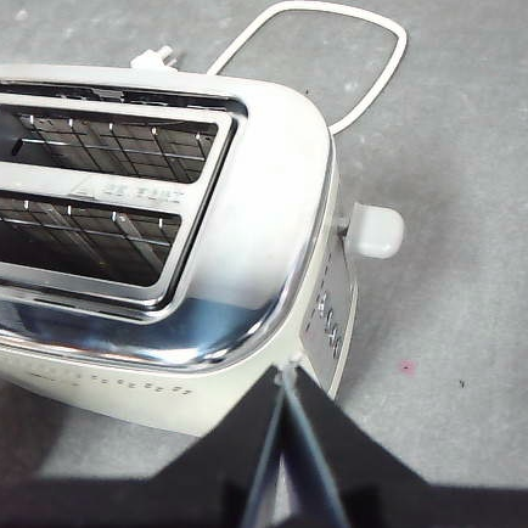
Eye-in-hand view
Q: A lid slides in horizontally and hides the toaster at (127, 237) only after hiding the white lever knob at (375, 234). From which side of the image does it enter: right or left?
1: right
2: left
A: 1
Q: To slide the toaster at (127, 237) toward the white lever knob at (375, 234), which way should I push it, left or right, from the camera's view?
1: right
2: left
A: 1
